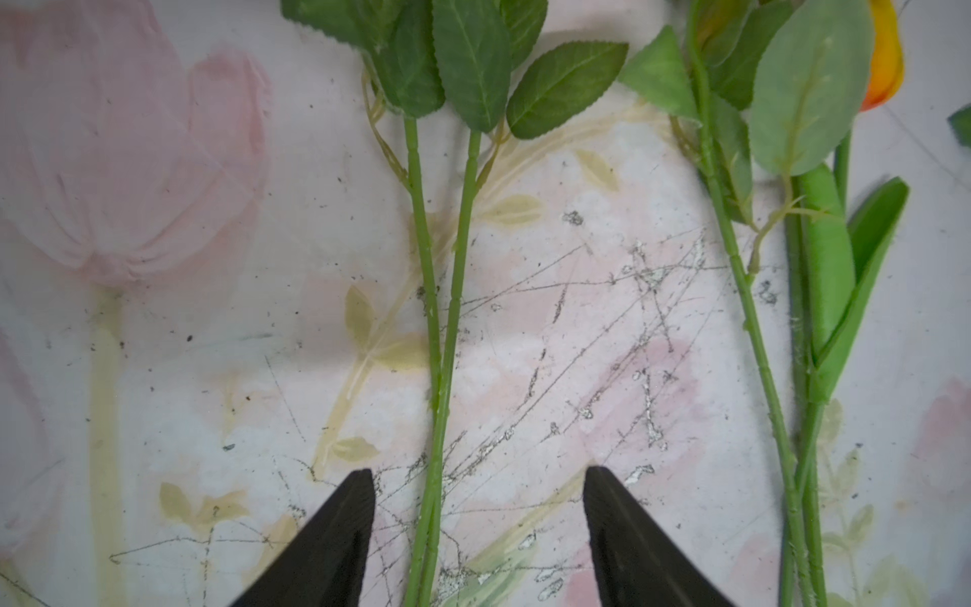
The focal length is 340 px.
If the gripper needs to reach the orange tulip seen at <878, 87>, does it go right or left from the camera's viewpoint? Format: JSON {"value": "right"}
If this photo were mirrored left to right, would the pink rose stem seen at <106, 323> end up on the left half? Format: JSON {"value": "no"}
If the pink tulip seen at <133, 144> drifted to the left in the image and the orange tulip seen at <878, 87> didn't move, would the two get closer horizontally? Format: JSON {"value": "no"}
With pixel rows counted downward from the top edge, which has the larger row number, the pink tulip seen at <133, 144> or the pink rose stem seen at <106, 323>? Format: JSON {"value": "the pink rose stem"}
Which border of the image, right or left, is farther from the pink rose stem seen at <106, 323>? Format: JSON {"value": "right"}
